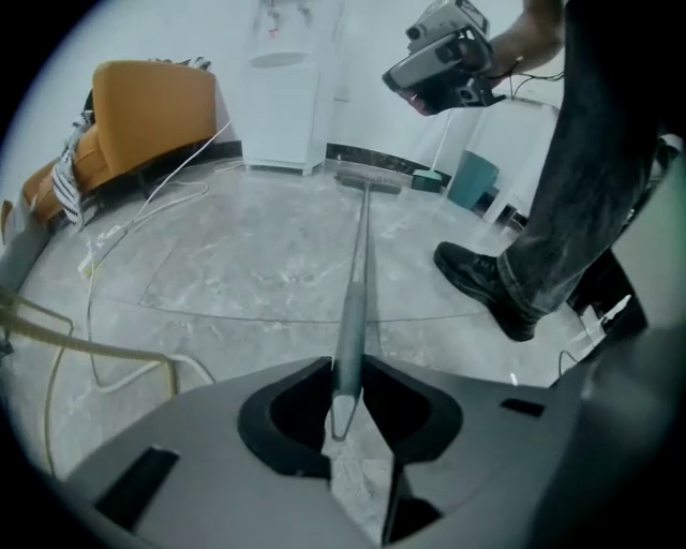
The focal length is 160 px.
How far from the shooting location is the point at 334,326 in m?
0.219

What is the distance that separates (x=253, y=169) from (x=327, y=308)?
73.7cm

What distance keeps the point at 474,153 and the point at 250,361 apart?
1.167 meters

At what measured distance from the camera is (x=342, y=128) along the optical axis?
75.4cm

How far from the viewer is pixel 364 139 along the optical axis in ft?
2.680

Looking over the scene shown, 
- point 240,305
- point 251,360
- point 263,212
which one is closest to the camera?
point 251,360

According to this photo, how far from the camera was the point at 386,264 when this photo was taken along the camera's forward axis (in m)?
0.326

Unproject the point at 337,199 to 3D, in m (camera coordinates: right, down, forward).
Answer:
(-0.026, -0.236, 0.485)

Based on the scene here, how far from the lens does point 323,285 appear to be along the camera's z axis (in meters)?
0.262

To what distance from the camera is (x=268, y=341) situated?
18.8 centimetres

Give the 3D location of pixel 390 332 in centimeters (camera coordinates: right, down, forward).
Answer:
(6.8, 8.8, 22.9)

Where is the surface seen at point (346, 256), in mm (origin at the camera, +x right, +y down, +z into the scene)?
(3, -35, 317)

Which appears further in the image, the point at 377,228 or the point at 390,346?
the point at 377,228

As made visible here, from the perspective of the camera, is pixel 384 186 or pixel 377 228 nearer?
pixel 377 228

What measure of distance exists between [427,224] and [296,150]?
0.550 m

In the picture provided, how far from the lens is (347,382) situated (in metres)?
0.100

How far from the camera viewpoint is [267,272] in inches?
10.11

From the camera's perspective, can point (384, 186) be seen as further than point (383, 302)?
Yes

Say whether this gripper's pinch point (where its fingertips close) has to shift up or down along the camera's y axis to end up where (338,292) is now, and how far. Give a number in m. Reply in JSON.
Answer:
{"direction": "up", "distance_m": 0.024}

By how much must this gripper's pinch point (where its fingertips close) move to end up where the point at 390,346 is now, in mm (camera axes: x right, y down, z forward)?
(57, 50, 105)

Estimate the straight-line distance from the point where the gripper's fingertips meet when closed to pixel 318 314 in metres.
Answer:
0.126

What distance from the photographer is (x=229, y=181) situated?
48.4 centimetres

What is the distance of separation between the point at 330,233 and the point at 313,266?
112 mm

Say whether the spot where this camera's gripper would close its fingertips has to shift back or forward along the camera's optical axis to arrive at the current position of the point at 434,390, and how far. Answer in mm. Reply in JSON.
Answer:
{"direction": "back", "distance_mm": 57}

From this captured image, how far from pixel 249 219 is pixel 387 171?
0.963m

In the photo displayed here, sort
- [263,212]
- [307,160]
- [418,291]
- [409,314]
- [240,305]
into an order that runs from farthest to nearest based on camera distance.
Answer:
[307,160] > [263,212] > [418,291] > [409,314] > [240,305]

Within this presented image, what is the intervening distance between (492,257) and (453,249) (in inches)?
3.52
